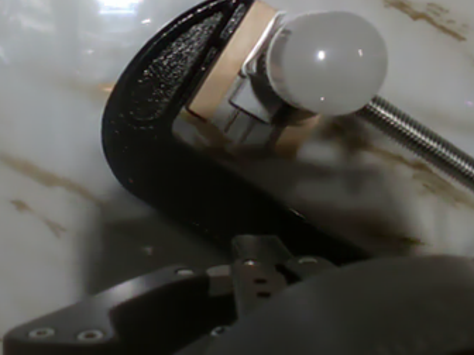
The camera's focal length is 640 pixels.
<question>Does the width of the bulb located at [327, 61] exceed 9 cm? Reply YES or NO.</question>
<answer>NO</answer>
